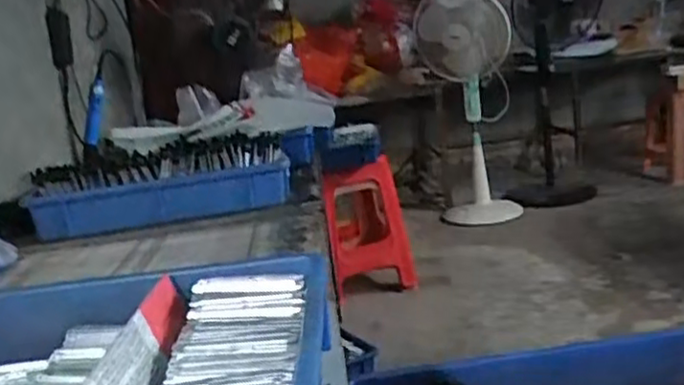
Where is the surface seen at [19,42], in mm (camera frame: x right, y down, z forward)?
(-696, -324, 1516)

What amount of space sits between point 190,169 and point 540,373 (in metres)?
0.728

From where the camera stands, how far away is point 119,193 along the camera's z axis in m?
1.151

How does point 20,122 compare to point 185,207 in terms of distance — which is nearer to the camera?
point 185,207

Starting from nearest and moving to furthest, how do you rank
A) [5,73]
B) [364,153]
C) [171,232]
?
[171,232]
[5,73]
[364,153]

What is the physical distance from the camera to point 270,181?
1.204 metres

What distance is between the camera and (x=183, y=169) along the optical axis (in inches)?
47.68

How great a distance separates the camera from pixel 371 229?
2.701m

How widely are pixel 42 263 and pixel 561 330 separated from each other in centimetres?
176.2

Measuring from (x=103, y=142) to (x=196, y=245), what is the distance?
87.8cm

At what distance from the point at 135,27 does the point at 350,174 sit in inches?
35.04

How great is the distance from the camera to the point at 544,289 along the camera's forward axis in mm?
2550

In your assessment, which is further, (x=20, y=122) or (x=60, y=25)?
(x=60, y=25)

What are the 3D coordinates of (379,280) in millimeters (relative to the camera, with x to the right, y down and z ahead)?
(149, 346, 2774)

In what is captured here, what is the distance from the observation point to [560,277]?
2.623m

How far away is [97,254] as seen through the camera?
1.080 m

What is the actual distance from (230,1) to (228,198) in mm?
1473

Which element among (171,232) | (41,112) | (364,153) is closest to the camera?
(171,232)

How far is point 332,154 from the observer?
2.393 metres

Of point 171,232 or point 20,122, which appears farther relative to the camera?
point 20,122

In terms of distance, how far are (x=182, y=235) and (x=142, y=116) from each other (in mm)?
1373

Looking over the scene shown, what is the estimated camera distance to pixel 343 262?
8.939ft

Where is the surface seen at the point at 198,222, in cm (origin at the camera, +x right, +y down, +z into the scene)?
(-23.5, 4.9, 115.0)
